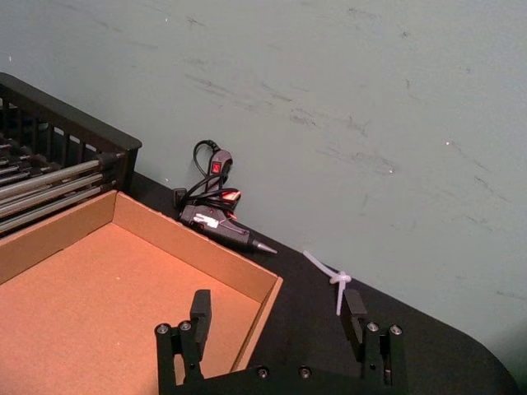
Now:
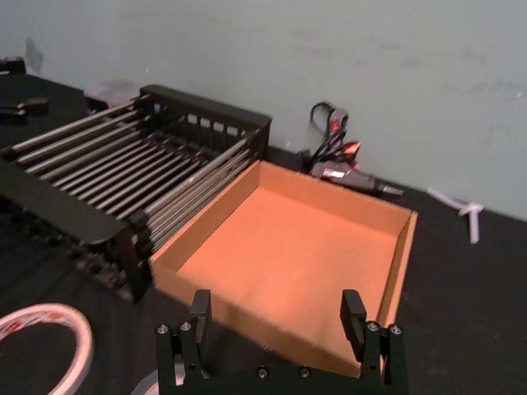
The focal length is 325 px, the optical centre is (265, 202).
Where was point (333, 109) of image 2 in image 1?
[218, 149]
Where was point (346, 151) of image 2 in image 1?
[224, 198]
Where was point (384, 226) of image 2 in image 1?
[249, 289]
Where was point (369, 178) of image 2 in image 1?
[243, 231]
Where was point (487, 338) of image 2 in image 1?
out of view
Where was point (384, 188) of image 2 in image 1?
[259, 245]
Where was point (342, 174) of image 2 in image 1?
[215, 223]
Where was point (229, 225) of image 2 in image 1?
[49, 266]
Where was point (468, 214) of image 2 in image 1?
[338, 283]
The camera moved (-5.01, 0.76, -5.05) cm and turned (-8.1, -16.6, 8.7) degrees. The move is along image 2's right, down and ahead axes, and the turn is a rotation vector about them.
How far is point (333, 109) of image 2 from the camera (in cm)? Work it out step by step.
Same point in image 1: (218, 149)
Lens distortion: small
Corrected for the turn = (218, 149) rotated by (8.1, 16.6, -8.7) degrees = (301, 101)
Parallax in x = 301 − 333 = -32 px
Pixels from centre = 301 − 265 = 36 px
Depth = (focal length × move right − pixels from centre × move ahead) / parallax = (325 × (-5.01) − 36 × (-5.05)) / (-32) = (-1628.25 − (-181.8)) / (-32) = -1446.45 / (-32) = 45.2 cm
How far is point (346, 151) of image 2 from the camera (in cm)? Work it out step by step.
Same point in image 1: (224, 198)
Lens distortion: small
Corrected for the turn = (224, 198) rotated by (8.1, 16.6, -8.7) degrees = (315, 150)
Parallax in x = 315 − 346 = -31 px
Pixels from centre = 315 − 265 = 50 px
Depth = (focal length × move right − pixels from centre × move ahead) / parallax = (325 × (-5.01) − 50 × (-5.05)) / (-31) = (-1628.25 − (-252.5)) / (-31) = -1375.75 / (-31) = 44.4 cm
